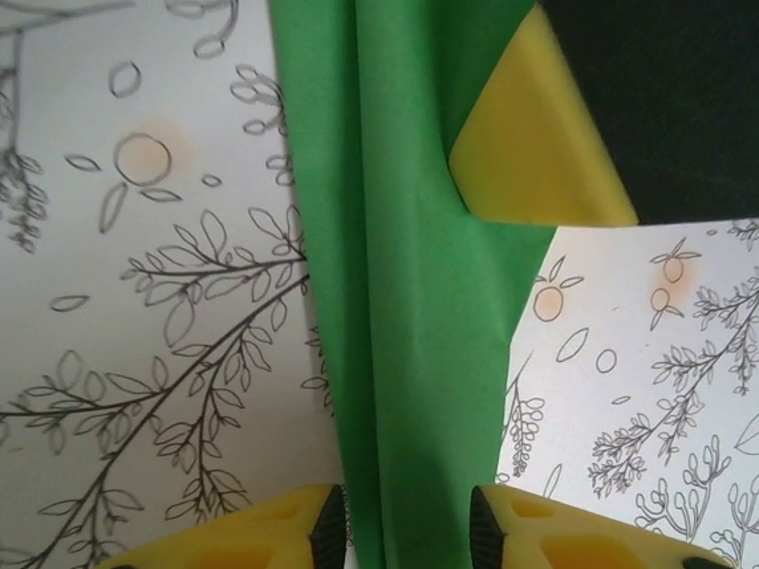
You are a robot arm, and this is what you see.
(1) What translation, sideways and vertical only, points the jaws at the green paper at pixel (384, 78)?
[a] left by 0.005 m; up by 0.070 m [b] left by 0.005 m; down by 0.070 m
Solution: [a]
(2) How far to go forward till I'm level with the green paper?
[a] 0.026 m [b] 0.041 m [c] 0.017 m [d] 0.064 m
Solution: [b]
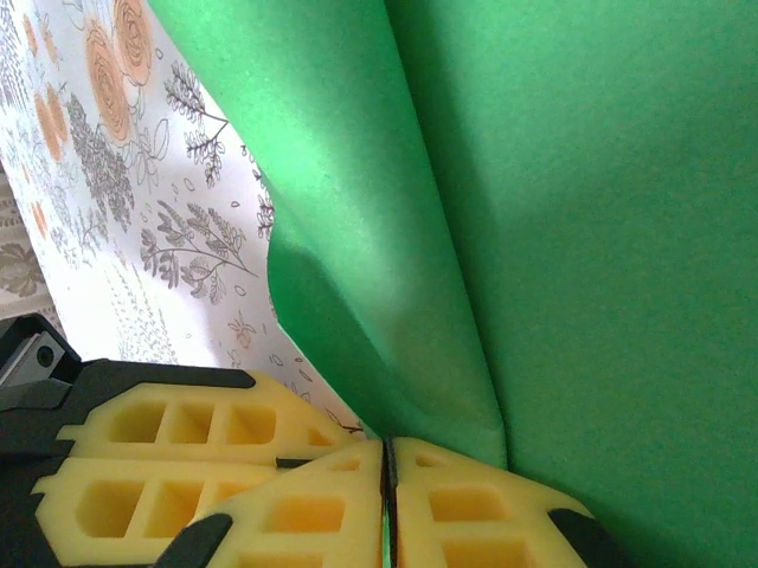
(3) What translation, sideways and vertical only, points the jaws at the green paper at pixel (303, 76)?
[a] left by 0.011 m; up by 0.071 m [b] left by 0.011 m; down by 0.071 m
Solution: [a]
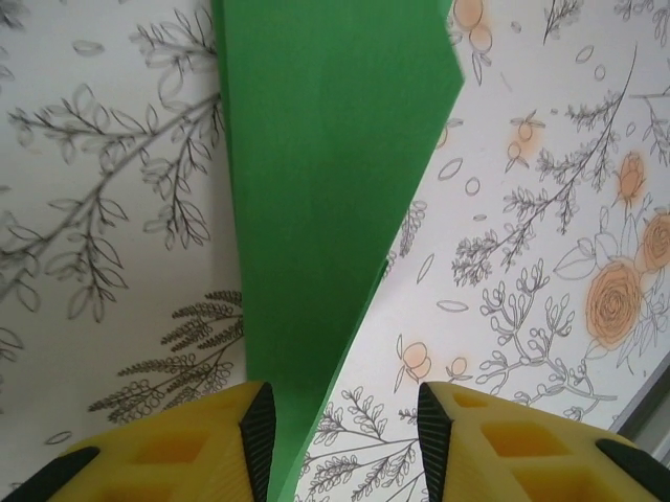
(4) What translation, sideways and vertical only, points the jaws at the green sheet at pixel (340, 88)?
[a] left by 0.001 m; down by 0.063 m [b] left by 0.001 m; up by 0.063 m
Solution: [b]
